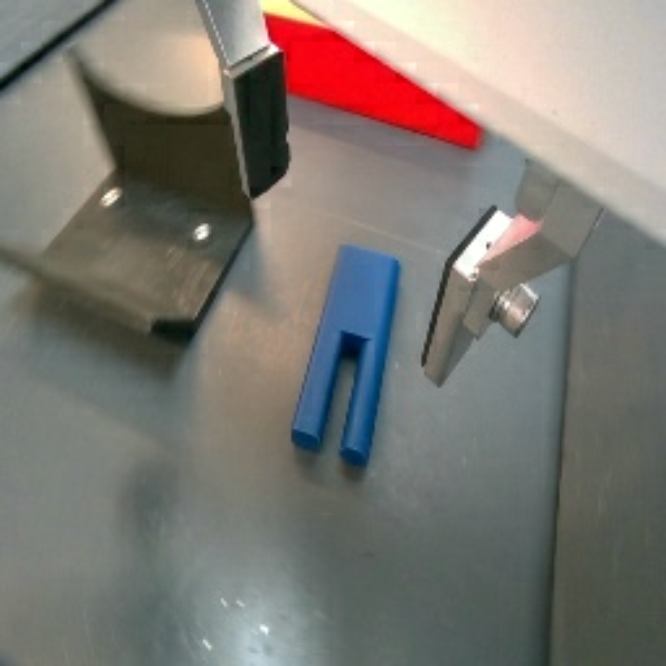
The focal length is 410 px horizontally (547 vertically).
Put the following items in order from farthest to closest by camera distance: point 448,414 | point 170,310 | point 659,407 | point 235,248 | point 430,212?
point 430,212 > point 235,248 > point 170,310 > point 448,414 > point 659,407

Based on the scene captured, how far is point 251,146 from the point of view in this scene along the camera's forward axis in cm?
14.9

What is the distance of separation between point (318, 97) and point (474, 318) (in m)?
0.29

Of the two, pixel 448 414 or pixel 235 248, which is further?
pixel 235 248

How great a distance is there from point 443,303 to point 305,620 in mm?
124

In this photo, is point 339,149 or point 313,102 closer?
point 339,149

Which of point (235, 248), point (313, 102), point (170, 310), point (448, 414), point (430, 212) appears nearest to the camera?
point (448, 414)

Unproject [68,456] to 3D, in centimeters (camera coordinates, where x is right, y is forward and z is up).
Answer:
(-13.4, 21.0, -4.8)

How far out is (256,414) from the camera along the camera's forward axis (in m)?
0.22

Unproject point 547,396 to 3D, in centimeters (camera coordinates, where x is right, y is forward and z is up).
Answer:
(12.2, 22.1, -2.6)

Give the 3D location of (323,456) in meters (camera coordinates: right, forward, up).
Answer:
(-0.001, 0.208, -0.047)

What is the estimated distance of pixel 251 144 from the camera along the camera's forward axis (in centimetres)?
14.8

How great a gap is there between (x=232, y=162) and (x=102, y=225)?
10.1 cm

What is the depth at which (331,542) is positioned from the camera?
18.9cm

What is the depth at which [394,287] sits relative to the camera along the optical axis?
242mm

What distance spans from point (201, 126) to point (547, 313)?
228mm

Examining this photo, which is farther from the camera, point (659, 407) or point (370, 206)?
point (370, 206)

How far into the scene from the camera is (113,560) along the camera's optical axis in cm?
18.6

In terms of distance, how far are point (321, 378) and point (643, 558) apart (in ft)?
0.47

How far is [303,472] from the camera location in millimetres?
204

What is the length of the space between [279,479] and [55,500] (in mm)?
111

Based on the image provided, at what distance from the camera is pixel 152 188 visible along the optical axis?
0.966ft

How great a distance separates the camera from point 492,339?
0.785 feet
